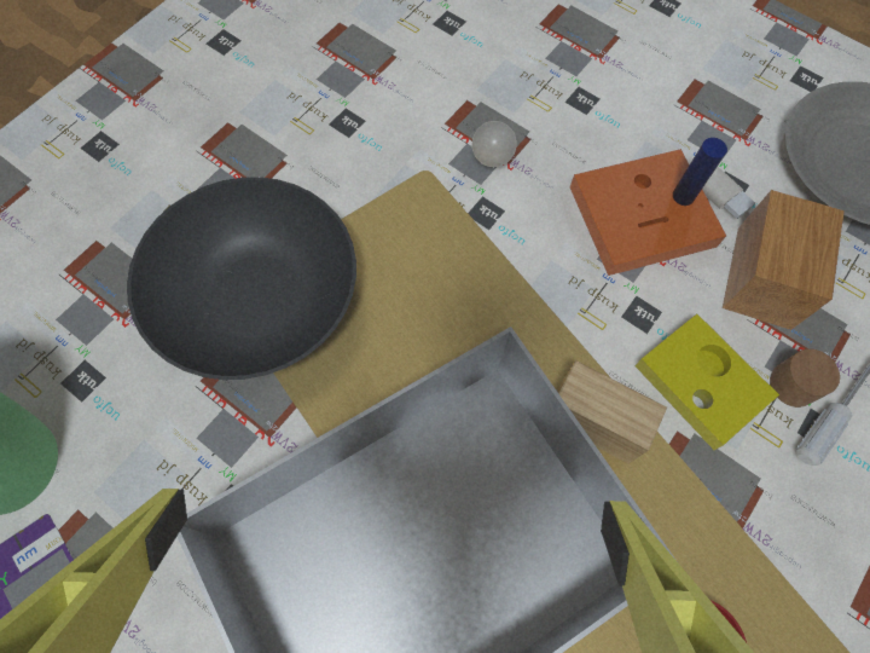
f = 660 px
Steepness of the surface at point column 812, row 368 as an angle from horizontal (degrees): 0°
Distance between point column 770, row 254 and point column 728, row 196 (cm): 9.6 cm
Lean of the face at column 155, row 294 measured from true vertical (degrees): 37°
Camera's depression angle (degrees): 67°
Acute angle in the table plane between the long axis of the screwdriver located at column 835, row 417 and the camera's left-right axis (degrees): 48°
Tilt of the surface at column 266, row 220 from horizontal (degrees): 43°
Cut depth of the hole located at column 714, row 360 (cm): 1.4 cm
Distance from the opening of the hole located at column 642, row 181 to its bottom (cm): 1.4 cm
